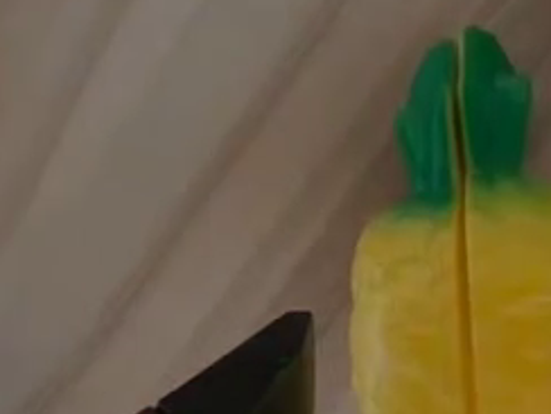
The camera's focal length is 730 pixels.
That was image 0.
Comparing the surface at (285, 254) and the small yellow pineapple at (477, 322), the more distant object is the surface at (285, 254).
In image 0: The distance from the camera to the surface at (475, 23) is 144 mm.
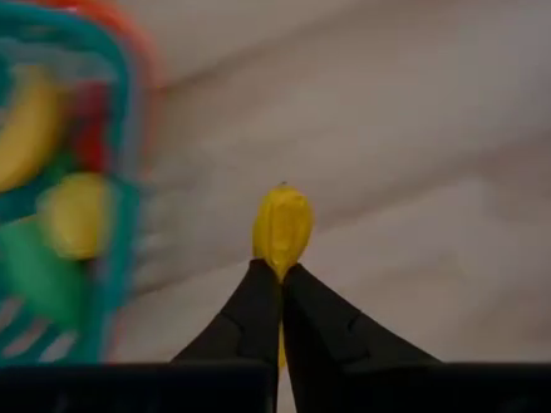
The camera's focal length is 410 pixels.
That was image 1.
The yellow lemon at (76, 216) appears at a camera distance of 255 mm.
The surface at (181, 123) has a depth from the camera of 290 mm.
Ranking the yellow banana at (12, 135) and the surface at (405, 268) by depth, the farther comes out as the surface at (405, 268).
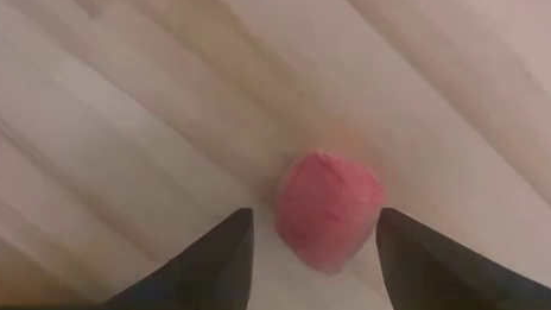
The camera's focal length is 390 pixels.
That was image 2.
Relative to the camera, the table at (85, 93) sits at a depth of 107 mm.
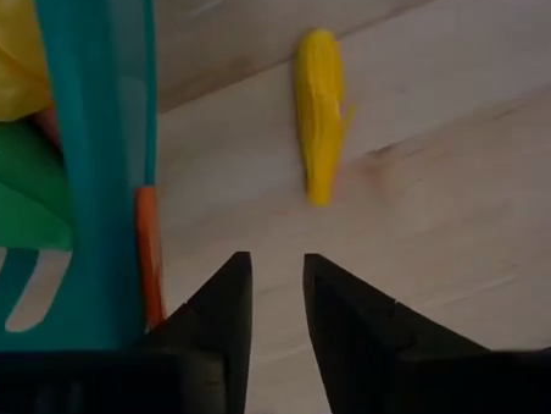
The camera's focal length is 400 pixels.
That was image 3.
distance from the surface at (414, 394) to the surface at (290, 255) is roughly 132 mm
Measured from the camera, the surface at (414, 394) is 53 mm away.
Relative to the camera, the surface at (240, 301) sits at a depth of 77 mm.
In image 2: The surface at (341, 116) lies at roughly 115 mm from the camera.
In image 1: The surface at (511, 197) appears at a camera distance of 314 mm.
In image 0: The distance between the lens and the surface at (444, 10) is 145 mm.
